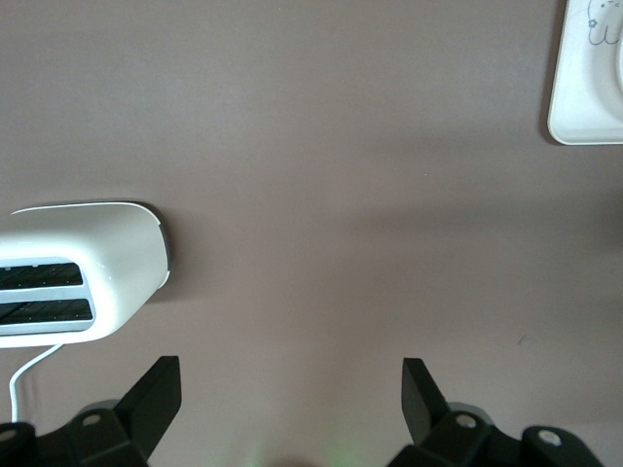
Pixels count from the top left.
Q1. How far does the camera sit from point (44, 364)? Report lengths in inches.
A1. 24.1

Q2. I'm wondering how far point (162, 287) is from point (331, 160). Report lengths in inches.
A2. 12.5

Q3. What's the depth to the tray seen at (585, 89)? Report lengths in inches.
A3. 19.1

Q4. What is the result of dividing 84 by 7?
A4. The result of dividing 84 by 7 is 12.

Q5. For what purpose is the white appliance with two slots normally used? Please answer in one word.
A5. Toasting

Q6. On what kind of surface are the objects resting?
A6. The objects are resting on a smooth, plain, greyish-brown surface.

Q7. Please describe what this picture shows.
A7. The picture shows a plain surface seen from above, with a white appliance with two slots on the left, part of a white item bearing a small line drawing in the upper right corner, and two black gripper fingers at the bottom edge.

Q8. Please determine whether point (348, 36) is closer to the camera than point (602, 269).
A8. Yes

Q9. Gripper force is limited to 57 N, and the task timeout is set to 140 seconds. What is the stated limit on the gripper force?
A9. The gripper force is limited to 57 N.

